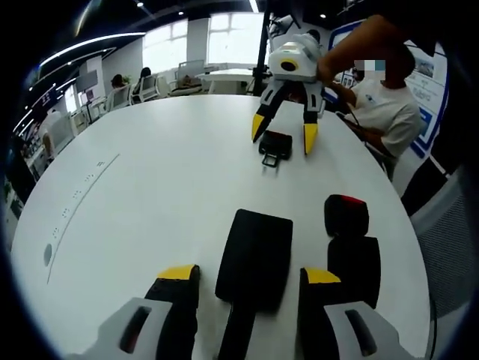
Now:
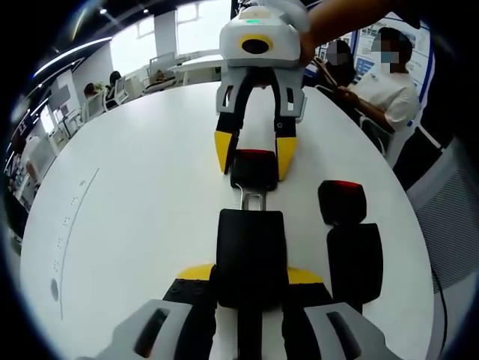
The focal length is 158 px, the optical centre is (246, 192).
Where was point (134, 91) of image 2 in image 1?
[160, 92]
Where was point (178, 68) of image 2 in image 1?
[205, 77]
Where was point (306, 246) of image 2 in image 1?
[307, 252]
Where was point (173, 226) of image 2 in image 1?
[183, 215]
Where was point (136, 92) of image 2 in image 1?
[162, 93]
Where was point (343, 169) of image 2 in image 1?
[351, 188]
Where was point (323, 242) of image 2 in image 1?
[324, 251]
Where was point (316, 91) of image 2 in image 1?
[334, 116]
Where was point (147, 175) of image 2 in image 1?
[166, 167]
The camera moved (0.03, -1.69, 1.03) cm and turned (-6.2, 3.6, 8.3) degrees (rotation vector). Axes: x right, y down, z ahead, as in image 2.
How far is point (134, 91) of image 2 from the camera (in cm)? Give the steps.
Match in image 1: (160, 92)
Lens distortion: too large to triangulate
Depth: about 239.6 cm
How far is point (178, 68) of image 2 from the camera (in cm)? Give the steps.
Match in image 1: (205, 77)
Lens distortion: too large to triangulate
Depth: about 137.7 cm
